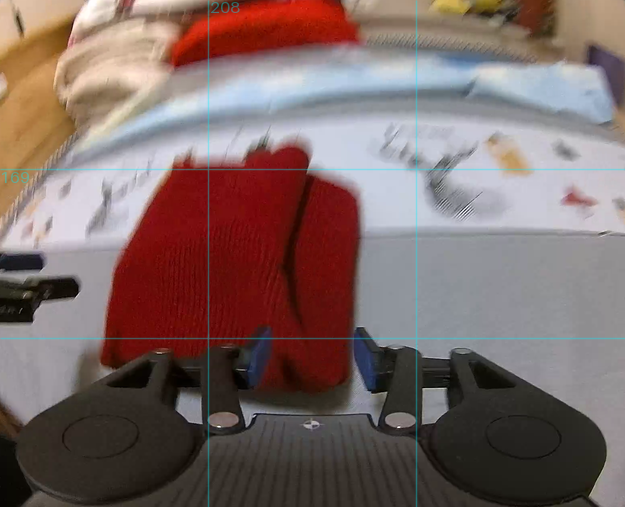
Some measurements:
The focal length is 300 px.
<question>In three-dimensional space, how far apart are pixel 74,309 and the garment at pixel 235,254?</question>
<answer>34 cm</answer>
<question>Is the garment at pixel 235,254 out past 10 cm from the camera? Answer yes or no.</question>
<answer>Yes</answer>
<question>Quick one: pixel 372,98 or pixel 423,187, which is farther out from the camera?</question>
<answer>Pixel 372,98</answer>
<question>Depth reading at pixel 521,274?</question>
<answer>29 cm</answer>
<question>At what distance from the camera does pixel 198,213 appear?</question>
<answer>29 cm</answer>
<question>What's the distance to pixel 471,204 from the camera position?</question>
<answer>37 cm</answer>
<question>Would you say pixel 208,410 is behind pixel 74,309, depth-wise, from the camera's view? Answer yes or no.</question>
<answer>No</answer>
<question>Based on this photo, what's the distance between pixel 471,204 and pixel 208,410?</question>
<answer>41 cm</answer>
